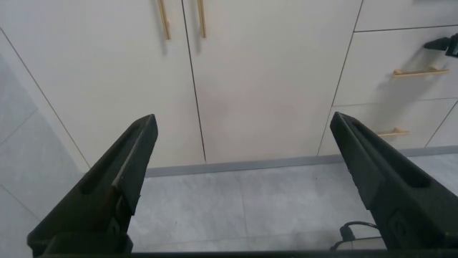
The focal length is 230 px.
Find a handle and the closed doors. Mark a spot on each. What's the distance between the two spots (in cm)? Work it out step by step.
Handle: pixel (420, 72), depth ~ 66.7 cm
Closed doors: pixel (271, 79), depth ~ 64.2 cm
Gap in the image plane ~ 44.0 cm
Depth gap = 66.7 - 64.2 = 2.5 cm
Straight-line distance = sqrt(gap in the image plane**2 + depth gap**2) = sqrt(44.0**2 + 2.5**2) = 44.1 cm
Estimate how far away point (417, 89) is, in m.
0.720
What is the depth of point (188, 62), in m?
0.589
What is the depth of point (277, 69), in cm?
62.5
